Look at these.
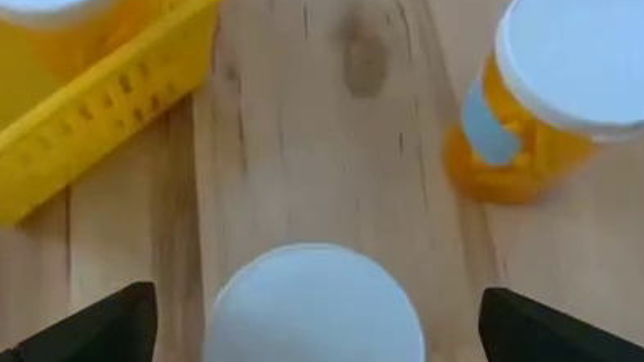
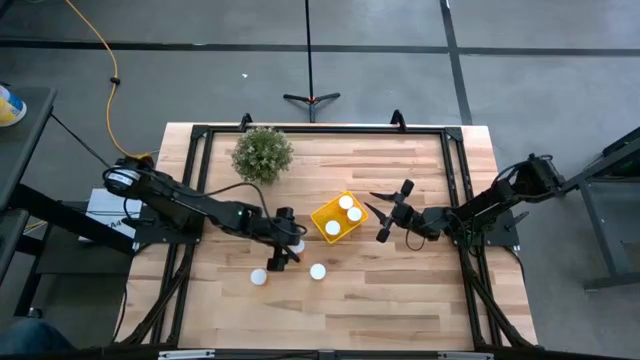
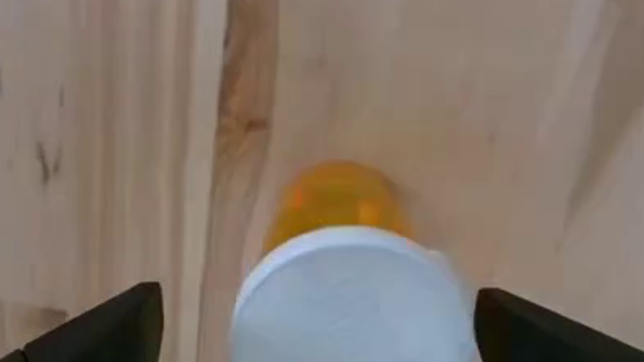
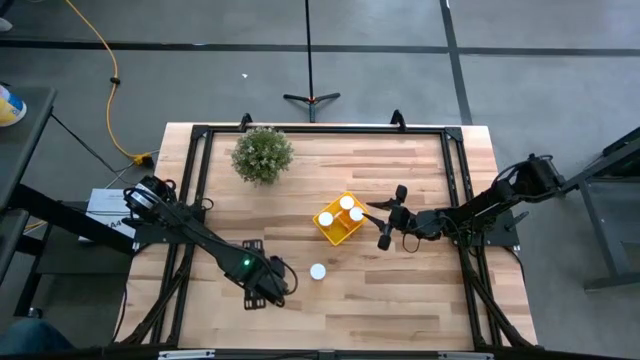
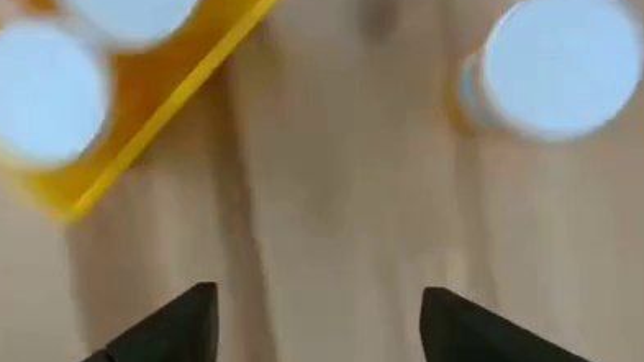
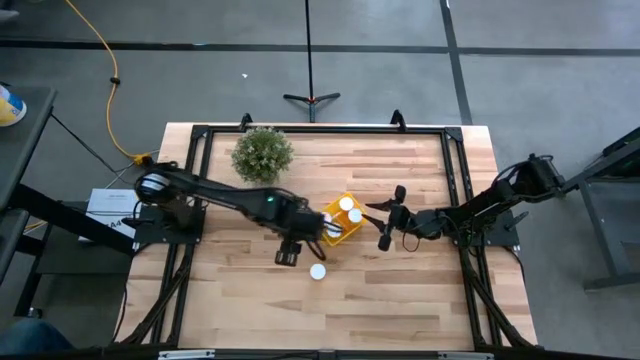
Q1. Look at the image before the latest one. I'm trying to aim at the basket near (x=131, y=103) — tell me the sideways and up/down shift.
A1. 6.0 cm left and 3.2 cm up

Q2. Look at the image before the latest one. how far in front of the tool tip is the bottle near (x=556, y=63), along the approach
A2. 6.9 cm

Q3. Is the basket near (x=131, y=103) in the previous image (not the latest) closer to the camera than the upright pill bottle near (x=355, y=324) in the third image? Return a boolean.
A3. False

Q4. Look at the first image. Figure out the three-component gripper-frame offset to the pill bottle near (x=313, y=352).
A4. 0.3 cm left, 0.5 cm down and 0.6 cm back

